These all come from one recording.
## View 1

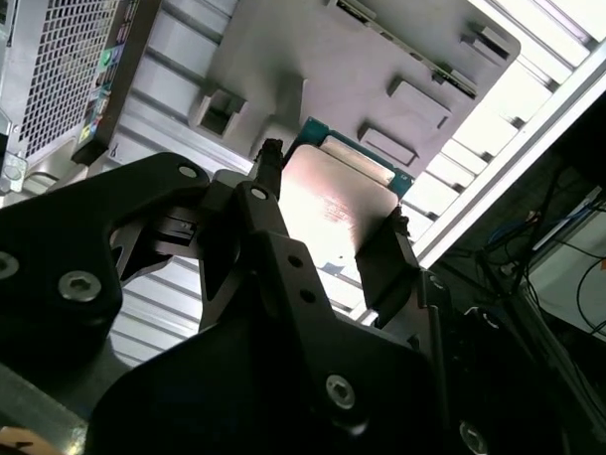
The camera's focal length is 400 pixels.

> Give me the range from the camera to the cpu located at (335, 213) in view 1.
5.9in.
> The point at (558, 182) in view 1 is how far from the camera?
About 51.9in.
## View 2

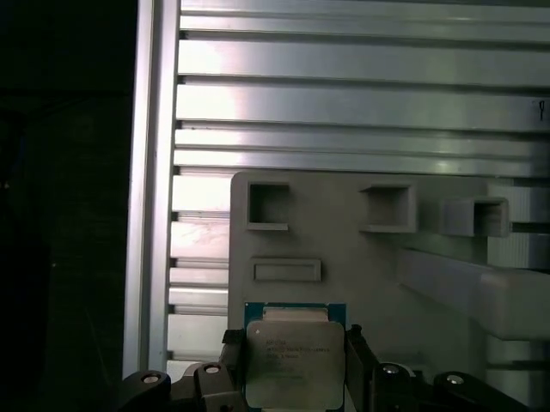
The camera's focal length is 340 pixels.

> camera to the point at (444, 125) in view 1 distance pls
14.0in.
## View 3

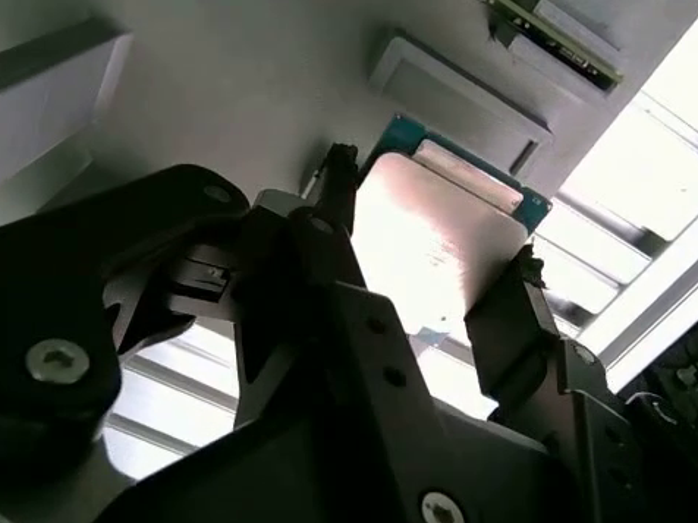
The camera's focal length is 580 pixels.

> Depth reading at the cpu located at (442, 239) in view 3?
Looks like 5.5in.
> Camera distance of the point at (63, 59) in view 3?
Its depth is about 5.9in.
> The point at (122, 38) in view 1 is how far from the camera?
Maybe 11.9in.
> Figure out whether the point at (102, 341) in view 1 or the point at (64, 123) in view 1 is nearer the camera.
The point at (102, 341) in view 1, by the look of it.
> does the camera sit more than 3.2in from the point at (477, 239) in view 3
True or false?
True.
